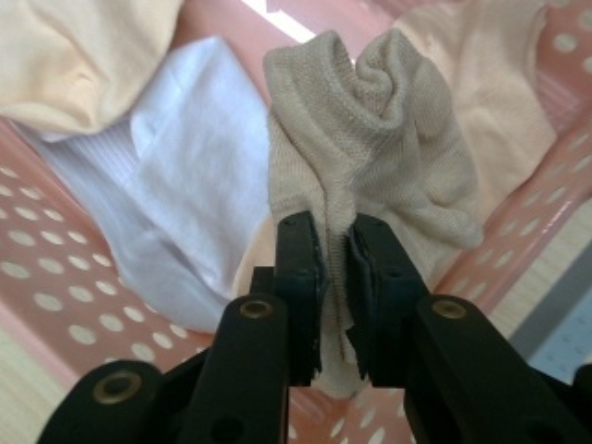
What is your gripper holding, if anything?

A beige sock

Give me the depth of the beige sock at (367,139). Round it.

About 10 centimetres

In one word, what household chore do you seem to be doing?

Laundry

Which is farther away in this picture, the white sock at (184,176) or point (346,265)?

The white sock at (184,176)

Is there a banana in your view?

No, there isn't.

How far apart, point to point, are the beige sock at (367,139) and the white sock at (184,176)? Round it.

About 9 centimetres

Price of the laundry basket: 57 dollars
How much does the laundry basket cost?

The laundry basket costs 57 dollars.

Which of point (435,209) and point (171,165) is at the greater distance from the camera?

Point (171,165)

